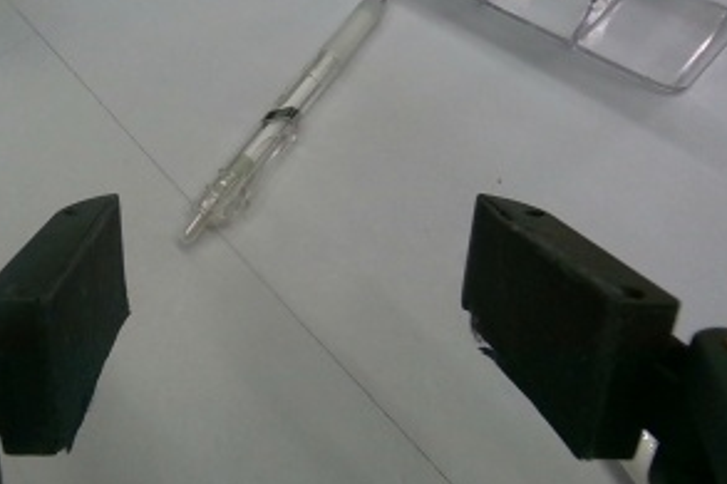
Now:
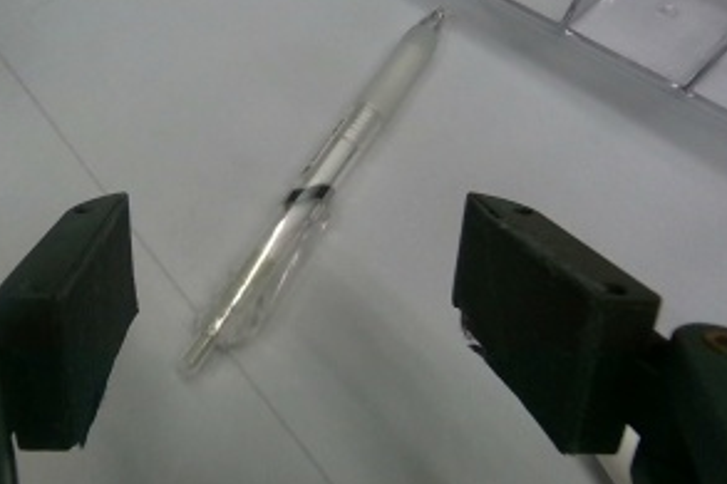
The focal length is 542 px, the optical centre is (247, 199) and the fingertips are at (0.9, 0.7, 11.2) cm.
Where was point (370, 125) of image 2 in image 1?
[330, 68]
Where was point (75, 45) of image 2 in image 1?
[94, 17]
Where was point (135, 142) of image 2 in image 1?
[145, 87]
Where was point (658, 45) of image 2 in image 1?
[554, 13]
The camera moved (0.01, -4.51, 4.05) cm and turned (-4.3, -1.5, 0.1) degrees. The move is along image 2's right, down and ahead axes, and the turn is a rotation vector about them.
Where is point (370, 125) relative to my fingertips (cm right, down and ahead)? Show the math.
Match in image 1: (330, 68)
Lens distortion: small
Corrected for the turn = (330, 68) rotated by (4.3, 1.5, -0.1) degrees = (346, 23)
Disparity in y = 23 − 125 = -102 px
Pixels from centre = 23 − 199 = -176 px
Depth = (focal length × move down − pixels from centre × move ahead) / disparity = (542 × (-4.51) − (-176) × 4.05) / (-102) = (-2444.42 − (-712.8)) / (-102) = -1731.62 / (-102) = 17.0 cm
Right of the camera = (x − centre x) × depth / focal length = (370 − 247) × 17.0 / 542 = 3.9 cm
Down from the camera = (y − centre y) × depth / focal length = (125 − 199) × 17.0 / 542 = -2.3 cm
From the fingertips = (right, down, depth) − fingertips = (3.9, -2.3, 17.0) − (0.9, 0.7, 11.2) = (3.0, -3.0, 5.8) cm
Between the fingers? no
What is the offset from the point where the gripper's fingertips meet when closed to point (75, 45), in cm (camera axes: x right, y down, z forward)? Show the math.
Match in image 1: (94, 17)
Lens distortion: small
Corrected for the turn = (94, 17) rotated by (4.3, 1.5, -0.1) degrees = (105, -28)
Disparity in y = -28 − 45 = -73 px
Pixels from centre = -28 − 199 = -227 px
Depth = (focal length × move down − pixels from centre × move ahead) / disparity = (542 × (-4.51) − (-227) × 4.05) / (-73) = (-2444.42 − (-919.35)) / (-73) = -1525.07 / (-73) = 20.9 cm
Right of the camera = (x − centre x) × depth / focal length = (75 − 247) × 20.9 / 542 = -6.6 cm
Down from the camera = (y − centre y) × depth / focal length = (45 − 199) × 20.9 / 542 = -5.9 cm
From the fingertips = (right, down, depth) − fingertips = (-6.6, -5.9, 20.9) − (0.9, 0.7, 11.2) = (-7.5, -6.6, 9.7) cm
Between the fingers? no
